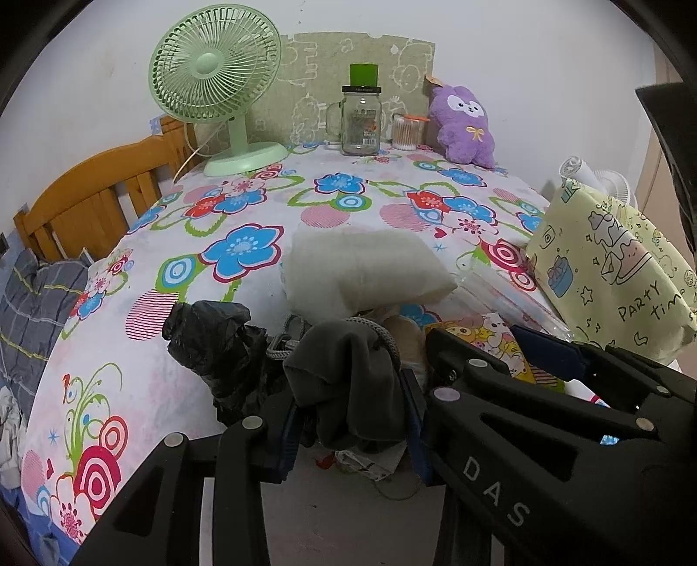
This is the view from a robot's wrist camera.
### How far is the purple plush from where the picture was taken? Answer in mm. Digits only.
418

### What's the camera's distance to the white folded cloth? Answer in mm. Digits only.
128

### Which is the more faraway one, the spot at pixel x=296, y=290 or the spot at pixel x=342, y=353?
spot at pixel x=296, y=290

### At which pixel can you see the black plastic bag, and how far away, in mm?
x=209, y=343, 103mm

